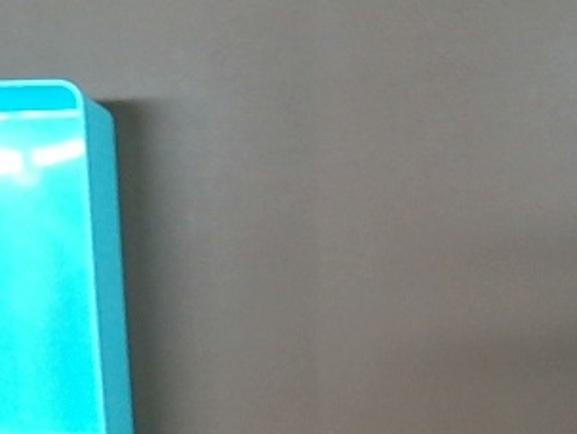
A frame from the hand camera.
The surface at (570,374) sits 60.2 cm from the camera.
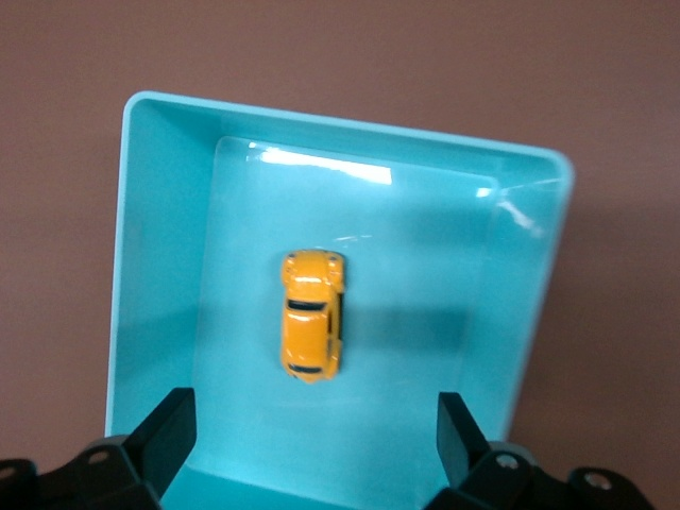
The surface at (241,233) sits 33.4 cm from the camera.
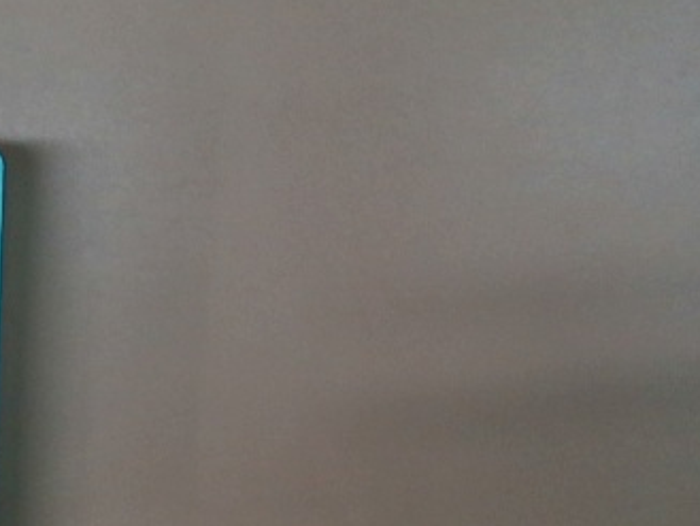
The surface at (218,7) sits 58.9 cm from the camera.
